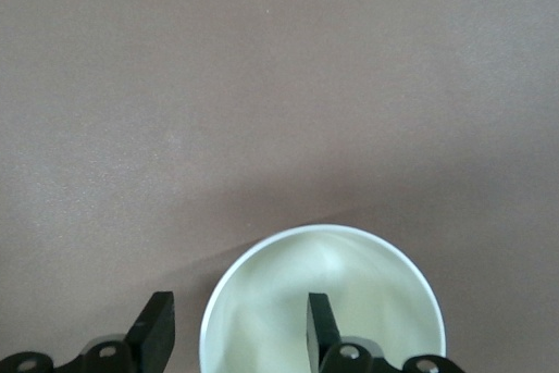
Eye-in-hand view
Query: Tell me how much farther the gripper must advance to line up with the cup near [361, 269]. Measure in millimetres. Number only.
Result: 37
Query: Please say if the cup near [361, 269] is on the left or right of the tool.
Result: right
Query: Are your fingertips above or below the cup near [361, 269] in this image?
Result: below
